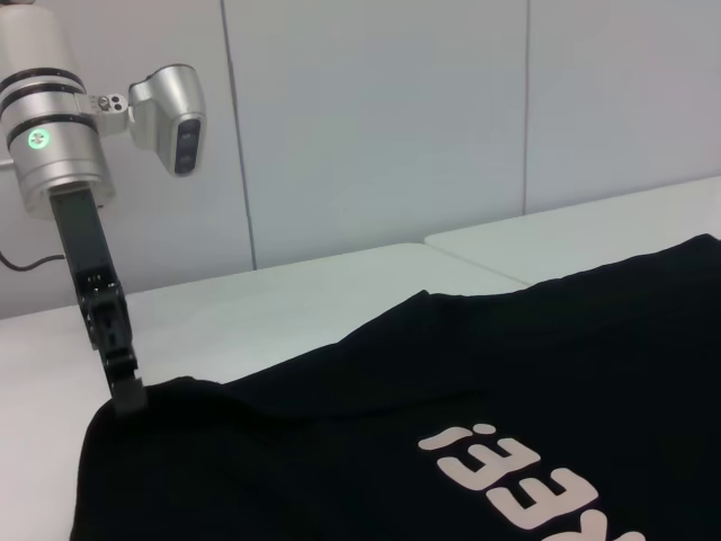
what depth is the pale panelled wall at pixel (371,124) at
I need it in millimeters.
838 mm
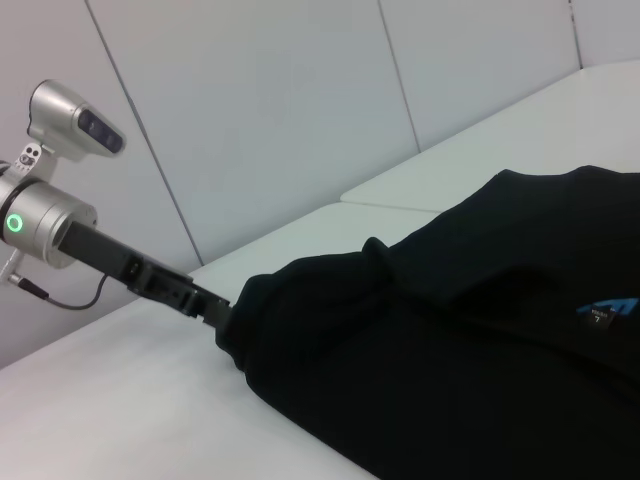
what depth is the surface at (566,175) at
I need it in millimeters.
658 mm
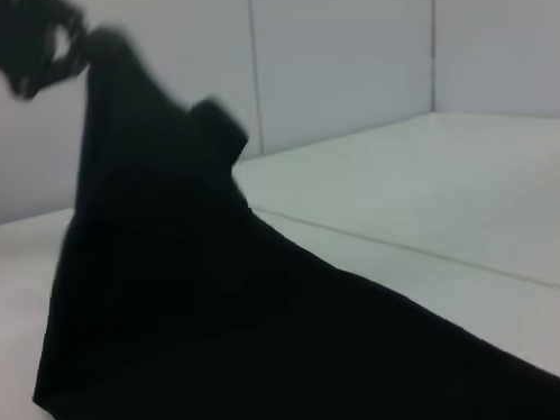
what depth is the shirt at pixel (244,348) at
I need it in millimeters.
428 mm
